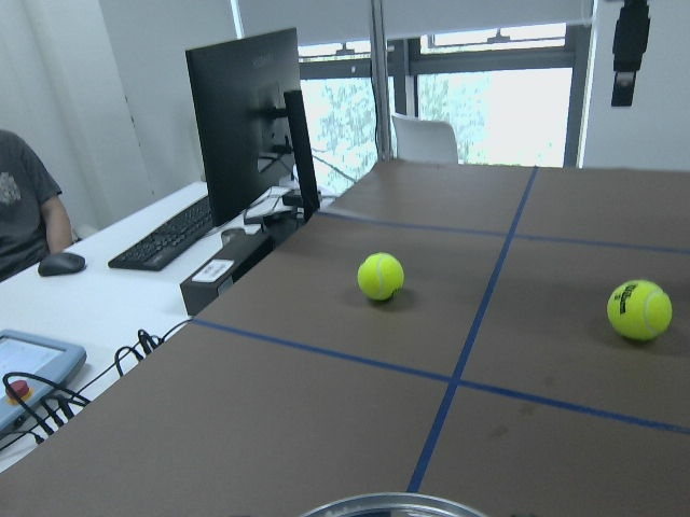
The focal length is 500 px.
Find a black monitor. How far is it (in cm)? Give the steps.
Position in the image: (243, 80)
Edge pixels: (240, 39), (260, 194)
Size in pixels = √((260 - 240)² + (194 - 39)²) = 156 px
Actual size ≈ 31.5 cm
Distance = focal length × actual size / size in pixels = 500 × 31.5 / 156 = 101.0 cm
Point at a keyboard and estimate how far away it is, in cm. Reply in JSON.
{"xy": [166, 242], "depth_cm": 121.9}
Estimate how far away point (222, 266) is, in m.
0.97
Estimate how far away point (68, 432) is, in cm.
56.3
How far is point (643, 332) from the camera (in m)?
0.58
